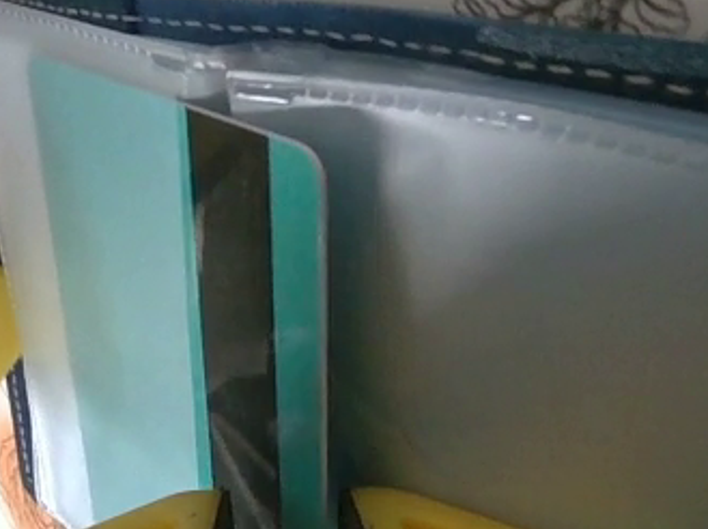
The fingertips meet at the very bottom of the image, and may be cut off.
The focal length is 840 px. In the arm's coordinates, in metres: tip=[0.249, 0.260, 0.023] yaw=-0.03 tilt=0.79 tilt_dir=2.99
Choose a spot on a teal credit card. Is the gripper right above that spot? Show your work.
Teal credit card: at (183, 216)
Where the gripper would land: (290, 525)
Gap right in the picture: about -0.016 m
Gap up in the picture: about 0.033 m
Picture right, in the arm's axes = (cos(yaw), sin(yaw)) = (cos(-0.03), sin(-0.03)) = (1.000, -0.030)
Picture up, in the arm's axes = (-sin(yaw), cos(yaw)) = (0.030, 1.000)
Move = gap right * picture right + gap up * picture up = -0.016 * (1.000, -0.030) + 0.033 * (0.030, 1.000) = (-0.015, 0.033) m
Goal = tip + move = (0.249, 0.260) + (-0.015, 0.033) = (0.234, 0.293) m
Distance to move = sqrt((-0.015)^2 + 0.033^2) = 0.036 m
Lined up (within 0.02 m)? 0.036 >= 0.02, so no
